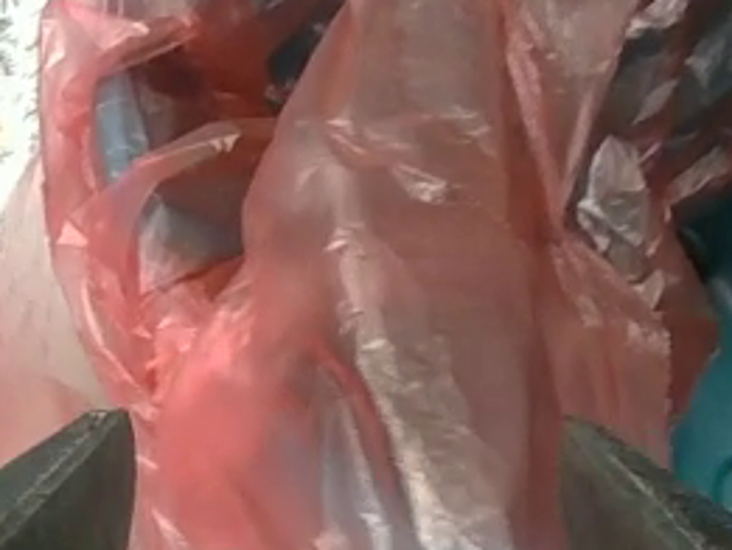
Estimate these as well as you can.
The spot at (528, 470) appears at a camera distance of sixteen centimetres.
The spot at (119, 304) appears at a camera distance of nineteen centimetres.
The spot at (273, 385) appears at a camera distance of seventeen centimetres.
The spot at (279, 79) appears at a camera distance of twenty-four centimetres.
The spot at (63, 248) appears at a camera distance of twenty centimetres.
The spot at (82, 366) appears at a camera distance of eighteen centimetres.
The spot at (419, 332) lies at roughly seventeen centimetres from the camera.
